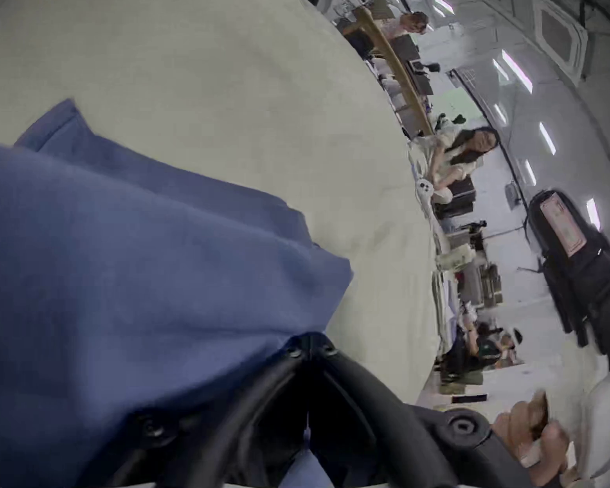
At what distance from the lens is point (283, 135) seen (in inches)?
9.20

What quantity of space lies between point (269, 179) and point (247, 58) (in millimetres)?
178

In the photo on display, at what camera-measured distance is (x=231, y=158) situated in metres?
0.170

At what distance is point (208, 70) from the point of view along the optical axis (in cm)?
16.1

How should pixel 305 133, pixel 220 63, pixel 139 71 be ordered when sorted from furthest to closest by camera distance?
pixel 305 133 → pixel 220 63 → pixel 139 71

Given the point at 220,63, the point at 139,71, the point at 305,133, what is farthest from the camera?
the point at 305,133

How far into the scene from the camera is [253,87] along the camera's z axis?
210 millimetres

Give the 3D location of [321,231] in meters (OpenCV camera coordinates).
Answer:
(0.019, -0.014, 0.253)

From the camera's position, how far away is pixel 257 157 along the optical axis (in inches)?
7.67

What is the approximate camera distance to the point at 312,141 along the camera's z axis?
283 millimetres

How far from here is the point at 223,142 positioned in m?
0.166

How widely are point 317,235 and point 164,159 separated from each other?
0.170m

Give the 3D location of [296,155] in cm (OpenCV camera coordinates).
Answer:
(-1.0, -10.3, 24.6)

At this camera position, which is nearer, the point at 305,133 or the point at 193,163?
the point at 193,163

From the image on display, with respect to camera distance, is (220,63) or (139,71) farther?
(220,63)

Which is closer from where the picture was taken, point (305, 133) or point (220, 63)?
point (220, 63)

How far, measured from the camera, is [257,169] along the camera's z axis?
0.192 m

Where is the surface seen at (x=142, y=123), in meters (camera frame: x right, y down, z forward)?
(-0.111, -0.081, 0.110)

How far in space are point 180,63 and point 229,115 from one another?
7.2cm

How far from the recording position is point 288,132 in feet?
0.805

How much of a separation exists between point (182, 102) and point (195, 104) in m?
0.013

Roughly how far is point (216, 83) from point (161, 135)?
0.093 meters

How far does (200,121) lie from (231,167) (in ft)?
0.156
